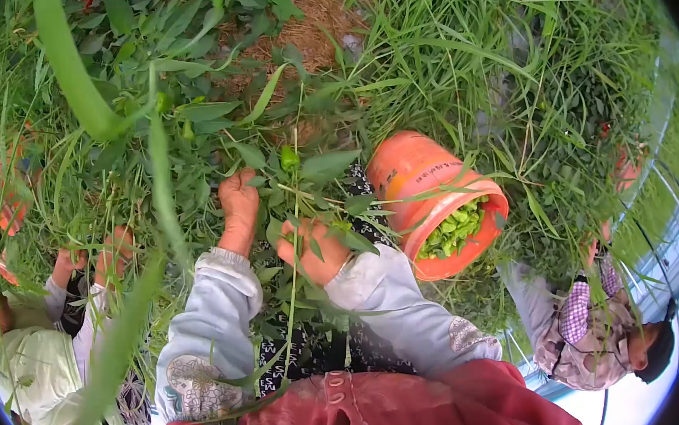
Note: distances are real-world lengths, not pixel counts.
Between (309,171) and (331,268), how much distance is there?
0.126m

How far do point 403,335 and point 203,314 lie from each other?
24.7 centimetres

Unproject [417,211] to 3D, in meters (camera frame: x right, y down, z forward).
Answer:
(0.174, -0.001, 0.551)

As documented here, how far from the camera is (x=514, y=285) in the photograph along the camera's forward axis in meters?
0.905

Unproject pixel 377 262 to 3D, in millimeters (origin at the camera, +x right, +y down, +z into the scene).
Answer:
(48, 62, 311)

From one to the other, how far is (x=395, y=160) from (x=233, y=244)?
0.495 metres

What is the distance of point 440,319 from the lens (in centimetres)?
28.5

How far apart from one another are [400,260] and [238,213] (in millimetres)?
236

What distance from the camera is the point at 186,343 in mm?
226

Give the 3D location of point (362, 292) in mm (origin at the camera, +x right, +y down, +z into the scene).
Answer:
(29, 98, 298)

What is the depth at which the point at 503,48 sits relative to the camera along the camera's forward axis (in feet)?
1.632

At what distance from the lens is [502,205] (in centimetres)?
56.9

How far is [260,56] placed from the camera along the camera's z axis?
49.9 centimetres

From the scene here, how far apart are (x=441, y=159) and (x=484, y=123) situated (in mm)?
300

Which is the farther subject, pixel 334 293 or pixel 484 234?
pixel 484 234

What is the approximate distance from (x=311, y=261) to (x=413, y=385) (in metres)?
0.195

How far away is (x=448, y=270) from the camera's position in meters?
0.689

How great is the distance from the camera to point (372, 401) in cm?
18.4

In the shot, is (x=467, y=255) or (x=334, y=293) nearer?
(x=334, y=293)

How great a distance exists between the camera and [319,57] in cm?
52.8
